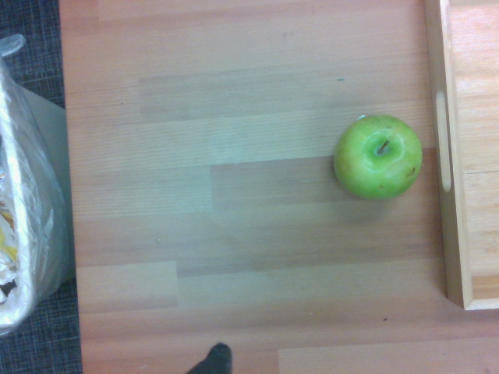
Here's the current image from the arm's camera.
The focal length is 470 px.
i wonder if the apple is wider than 4 cm
A: Yes B: No
A: Yes
